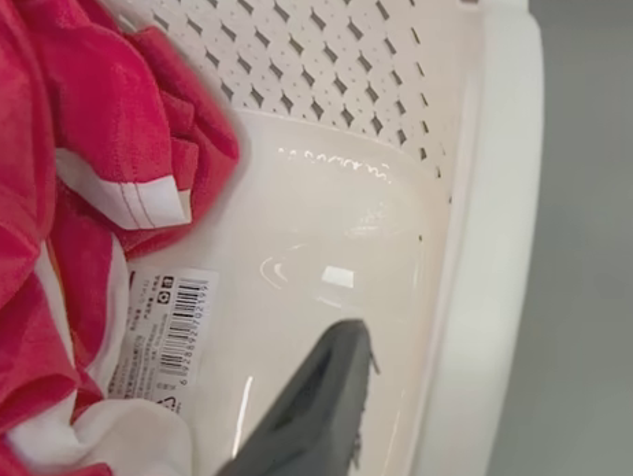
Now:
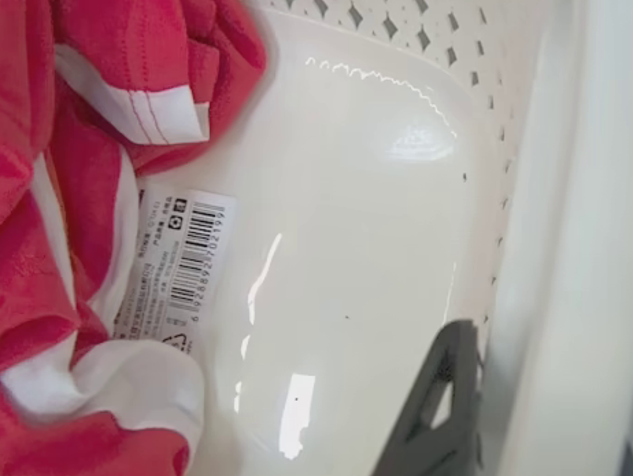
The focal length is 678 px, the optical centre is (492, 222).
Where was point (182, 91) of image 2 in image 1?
[167, 180]
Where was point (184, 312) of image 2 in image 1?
[173, 376]
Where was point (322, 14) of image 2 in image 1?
[288, 110]
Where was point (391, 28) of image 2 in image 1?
[348, 117]
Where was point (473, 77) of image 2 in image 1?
[421, 152]
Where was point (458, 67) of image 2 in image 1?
[408, 146]
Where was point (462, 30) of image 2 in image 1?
[408, 114]
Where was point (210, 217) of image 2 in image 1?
[195, 290]
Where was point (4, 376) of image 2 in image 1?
[13, 432]
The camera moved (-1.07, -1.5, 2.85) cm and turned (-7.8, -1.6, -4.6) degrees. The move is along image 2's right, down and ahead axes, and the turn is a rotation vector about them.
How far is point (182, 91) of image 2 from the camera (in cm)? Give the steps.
Same point in image 1: (167, 180)
Lens distortion: small
Without the rotation = (167, 180) rotated by (7.8, 1.6, 4.6) degrees = (192, 62)
Shift in y = 62 − 91 = -29 px
Pixels from centre = 62 − 222 = -160 px
Depth = (focal length × move down − pixels from centre × move ahead) ÷ shift = (678 × (-1.5) − (-160) × 2.85) ÷ (-29) = (-1017 − (-456)) ÷ (-29) = -561 ÷ (-29) = 19.3 cm
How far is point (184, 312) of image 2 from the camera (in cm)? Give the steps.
Same point in image 1: (173, 376)
Lens distortion: small
Without the rotation = (173, 376) rotated by (7.8, 1.6, 4.6) degrees = (194, 256)
Shift in y = 256 − 312 = -56 px
Pixels from centre = 256 − 222 = 34 px
Depth = (focal length × move down − pixels from centre × move ahead) ÷ shift = (678 × (-1.5) − 34 × 2.85) ÷ (-56) = (-1017 − 96.9) ÷ (-56) = -1113.9 ÷ (-56) = 19.9 cm
